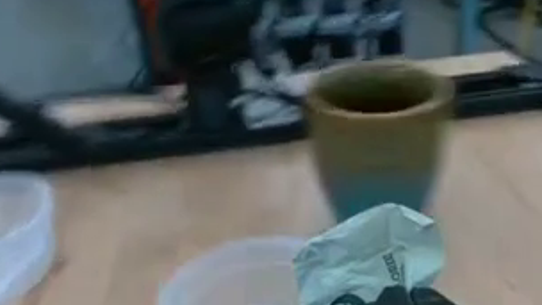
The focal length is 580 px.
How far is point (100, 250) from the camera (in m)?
0.443
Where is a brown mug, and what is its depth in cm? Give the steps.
Location: (389, 93)
Opposite edges: (313, 145), (444, 129)
Size in pixels = sqrt((444 - 313)^2 + (145 - 129)^2) = 132 px
Real size ≈ 8.8 cm
Distance = focal length * real size / size in pixels = 580 * 8.8 / 132 = 38.7 cm
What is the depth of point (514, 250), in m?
0.420
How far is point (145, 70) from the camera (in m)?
2.433
